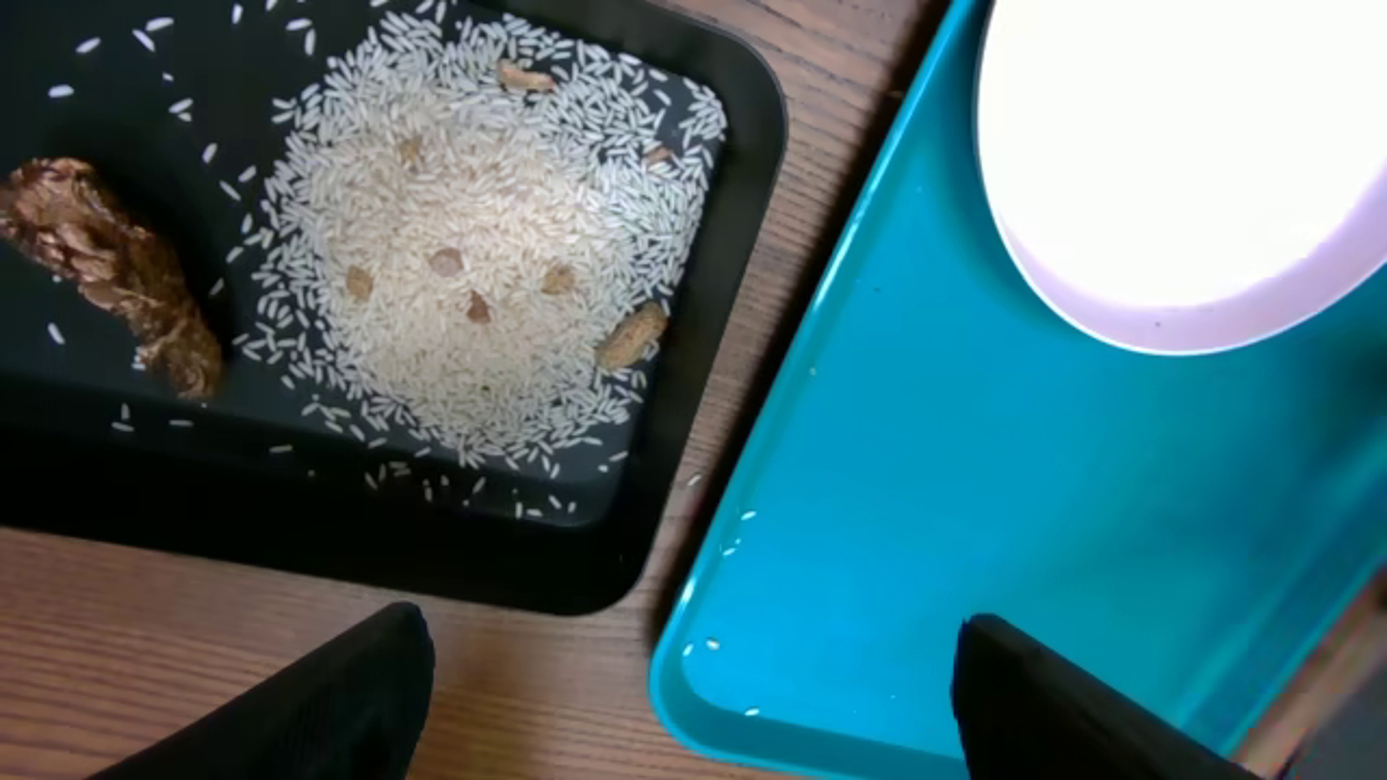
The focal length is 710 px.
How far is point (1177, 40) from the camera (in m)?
0.232
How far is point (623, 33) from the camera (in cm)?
20.9
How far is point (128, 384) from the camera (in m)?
0.227
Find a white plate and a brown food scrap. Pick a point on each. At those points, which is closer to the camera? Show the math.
White plate: pixel (1193, 176), depth ≈ 25.0 cm
Brown food scrap: pixel (109, 274), depth ≈ 19.1 cm
Depths: 19.1 < 25.0
Closer to the camera: brown food scrap
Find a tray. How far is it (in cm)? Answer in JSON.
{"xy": [978, 566], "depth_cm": 30.3}
